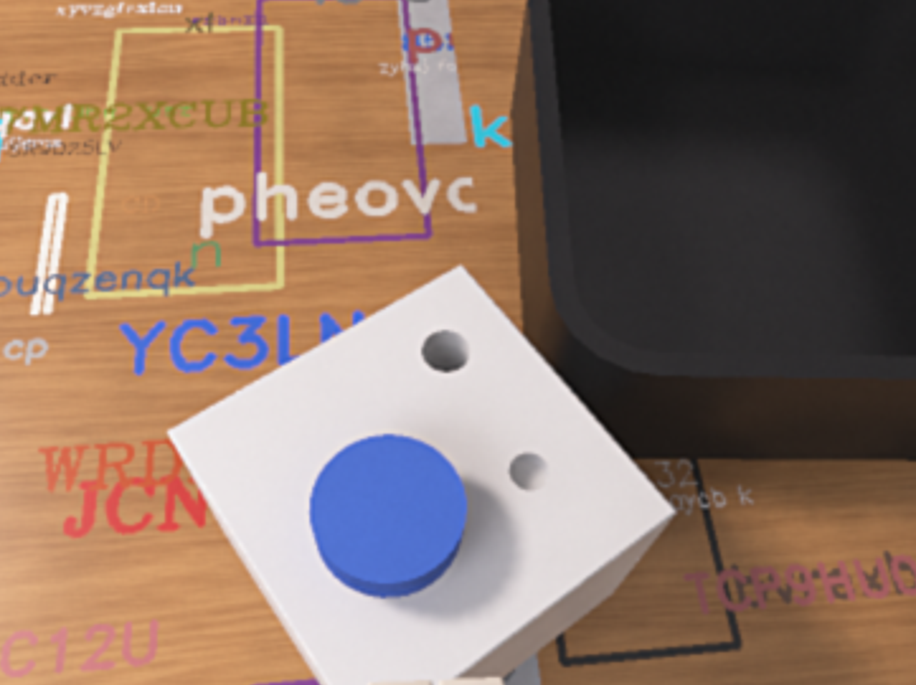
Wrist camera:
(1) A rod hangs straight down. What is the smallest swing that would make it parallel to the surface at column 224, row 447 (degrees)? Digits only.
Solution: 90
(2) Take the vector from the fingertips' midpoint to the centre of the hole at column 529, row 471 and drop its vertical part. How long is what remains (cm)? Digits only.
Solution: 6.4
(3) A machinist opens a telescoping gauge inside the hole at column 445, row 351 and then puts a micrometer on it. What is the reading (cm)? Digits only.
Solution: 1.2
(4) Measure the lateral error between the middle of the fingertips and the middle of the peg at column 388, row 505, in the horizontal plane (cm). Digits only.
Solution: 4.8
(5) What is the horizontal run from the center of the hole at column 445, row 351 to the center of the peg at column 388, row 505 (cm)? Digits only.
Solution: 4.6
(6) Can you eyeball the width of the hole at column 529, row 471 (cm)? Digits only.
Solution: 0.9
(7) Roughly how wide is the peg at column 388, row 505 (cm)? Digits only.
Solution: 3.3
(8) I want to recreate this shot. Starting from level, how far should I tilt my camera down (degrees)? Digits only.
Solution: 59
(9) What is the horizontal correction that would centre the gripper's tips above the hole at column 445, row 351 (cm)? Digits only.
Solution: 9.2
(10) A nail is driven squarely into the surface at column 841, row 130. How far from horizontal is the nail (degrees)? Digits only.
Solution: 90
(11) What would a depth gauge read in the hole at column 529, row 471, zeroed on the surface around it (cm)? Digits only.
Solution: 0.5
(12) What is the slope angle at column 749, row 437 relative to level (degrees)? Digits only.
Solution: 90
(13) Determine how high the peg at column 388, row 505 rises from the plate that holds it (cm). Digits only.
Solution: 1.2
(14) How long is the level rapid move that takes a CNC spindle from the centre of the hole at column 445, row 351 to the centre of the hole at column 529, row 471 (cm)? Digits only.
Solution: 3.7
